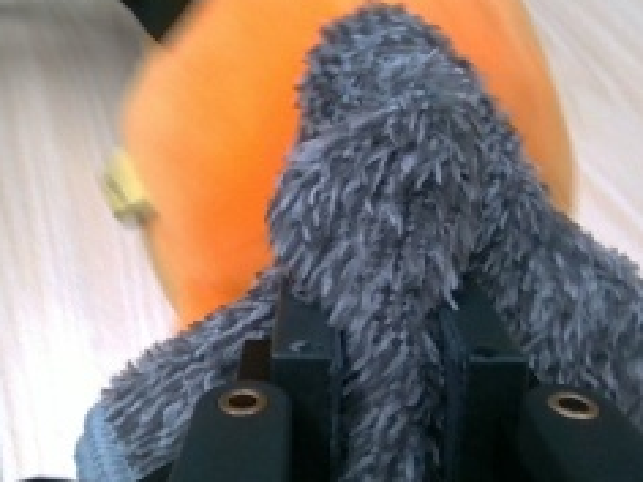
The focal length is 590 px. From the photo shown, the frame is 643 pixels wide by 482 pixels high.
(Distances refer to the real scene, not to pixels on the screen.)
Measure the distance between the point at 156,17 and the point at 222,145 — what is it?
0.038m

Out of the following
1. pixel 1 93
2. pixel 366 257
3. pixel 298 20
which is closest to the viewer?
pixel 366 257

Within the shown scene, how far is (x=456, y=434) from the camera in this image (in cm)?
7.4

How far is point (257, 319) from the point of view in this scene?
0.095m

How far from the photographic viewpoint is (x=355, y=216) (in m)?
0.087

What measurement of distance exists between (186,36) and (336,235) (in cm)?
8.0

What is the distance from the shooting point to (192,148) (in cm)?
13.9

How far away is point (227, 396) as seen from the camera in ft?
0.230

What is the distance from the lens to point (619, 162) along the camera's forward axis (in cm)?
22.9

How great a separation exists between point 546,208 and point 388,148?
3.2 cm

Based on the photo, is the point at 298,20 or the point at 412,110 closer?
the point at 412,110

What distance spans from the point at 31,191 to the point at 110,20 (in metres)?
0.114

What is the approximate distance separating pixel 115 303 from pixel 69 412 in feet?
0.129

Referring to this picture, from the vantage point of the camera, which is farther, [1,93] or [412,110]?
[1,93]

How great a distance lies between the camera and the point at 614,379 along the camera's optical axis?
0.295 ft

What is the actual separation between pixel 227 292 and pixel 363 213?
0.054 meters

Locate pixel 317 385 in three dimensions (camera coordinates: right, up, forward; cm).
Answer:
(-0.1, -1.8, 7.3)

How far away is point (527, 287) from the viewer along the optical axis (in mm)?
94

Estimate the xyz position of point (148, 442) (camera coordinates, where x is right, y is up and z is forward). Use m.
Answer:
(-0.026, -0.030, 0.086)

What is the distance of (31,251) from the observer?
21.6 centimetres

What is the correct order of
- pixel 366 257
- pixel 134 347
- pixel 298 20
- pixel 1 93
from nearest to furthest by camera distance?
pixel 366 257, pixel 298 20, pixel 134 347, pixel 1 93

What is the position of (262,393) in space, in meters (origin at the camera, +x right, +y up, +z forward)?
(-0.007, -0.018, 0.070)

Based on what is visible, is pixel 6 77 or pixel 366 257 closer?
pixel 366 257
